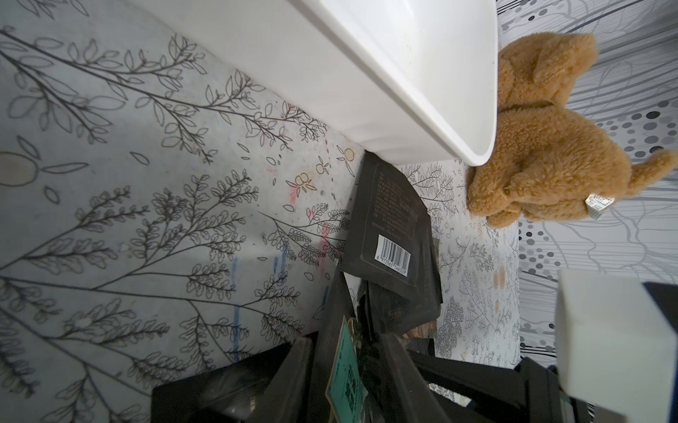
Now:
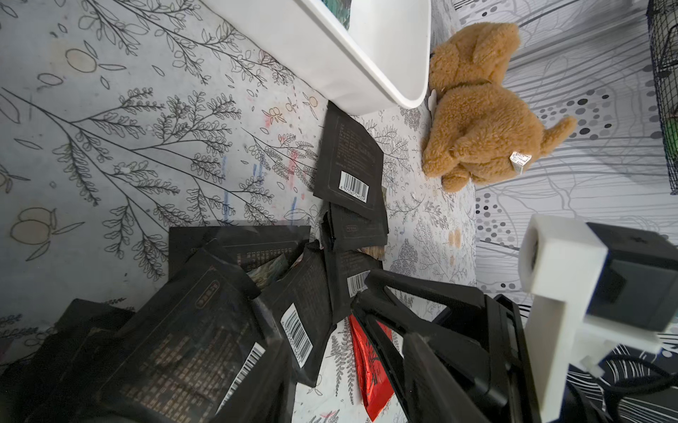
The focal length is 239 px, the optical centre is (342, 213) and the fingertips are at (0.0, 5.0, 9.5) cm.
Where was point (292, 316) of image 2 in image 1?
out of view
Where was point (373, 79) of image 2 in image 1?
[436, 135]
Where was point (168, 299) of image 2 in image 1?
out of view
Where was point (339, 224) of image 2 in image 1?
[379, 312]
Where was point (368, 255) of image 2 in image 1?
[416, 339]
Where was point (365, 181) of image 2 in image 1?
[406, 246]
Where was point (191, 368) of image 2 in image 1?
out of view
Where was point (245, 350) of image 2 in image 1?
out of view
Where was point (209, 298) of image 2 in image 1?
out of view
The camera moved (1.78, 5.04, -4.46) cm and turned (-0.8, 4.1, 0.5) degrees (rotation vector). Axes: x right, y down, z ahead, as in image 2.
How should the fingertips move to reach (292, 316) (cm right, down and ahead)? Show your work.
In image 1: out of view, so can't triangulate
Estimated depth ~ 16.6 cm
Right of the camera ~ -3.5 cm
Down from the camera ~ 6.8 cm
From the fingertips = (right, down, depth) - fingertips = (-3.5, 6.8, 16.6) - (0.0, 5.0, 9.5) = (-3.5, 1.8, 7.1) cm
If I closed now, would that point be between the fingertips? no
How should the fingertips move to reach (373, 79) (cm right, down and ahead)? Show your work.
In image 1: (436, 135)
Lens distortion: small, but non-square pixels can throw off triangulation
Estimated depth ~ 16.6 cm
Right of the camera ~ 2.2 cm
Down from the camera ~ -8.7 cm
From the fingertips = (right, down, depth) - fingertips = (2.2, -8.7, 16.6) - (0.0, 5.0, 9.5) = (2.2, -13.7, 7.1) cm
If I closed now, would that point be between the fingertips? no
